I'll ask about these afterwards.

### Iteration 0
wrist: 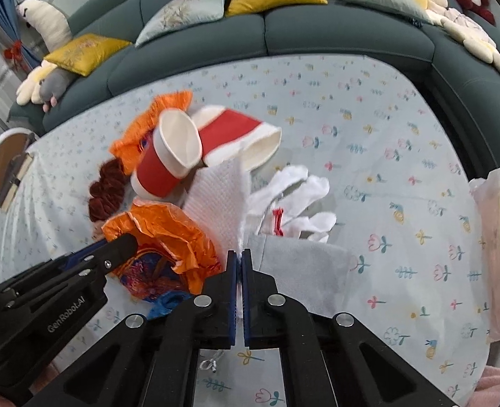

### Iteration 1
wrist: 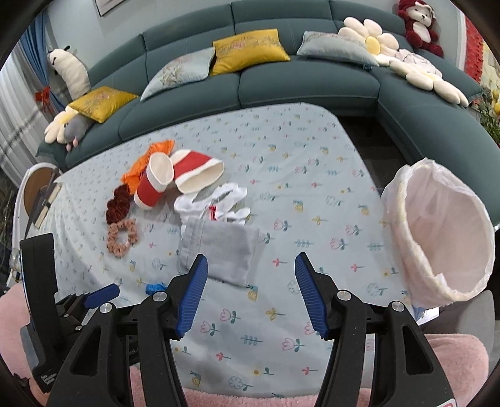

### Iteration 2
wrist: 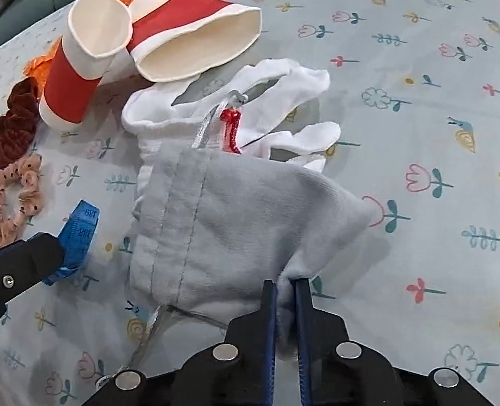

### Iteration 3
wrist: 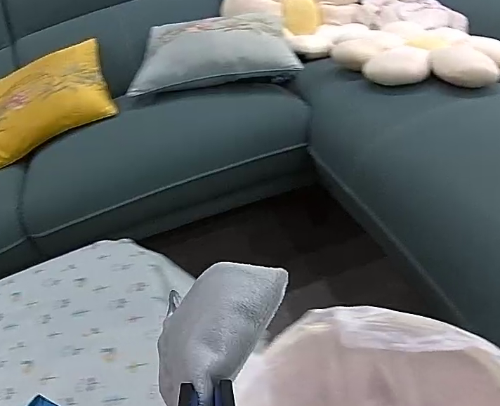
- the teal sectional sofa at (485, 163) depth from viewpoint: 64.4 cm
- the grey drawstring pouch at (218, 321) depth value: 12.2 cm
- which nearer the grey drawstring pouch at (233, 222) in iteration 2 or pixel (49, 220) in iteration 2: The grey drawstring pouch at (233, 222) in iteration 2
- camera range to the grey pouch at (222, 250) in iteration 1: 23.8 cm
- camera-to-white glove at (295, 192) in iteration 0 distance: 19.2 cm
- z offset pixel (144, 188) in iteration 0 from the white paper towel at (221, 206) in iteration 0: 5.7 cm
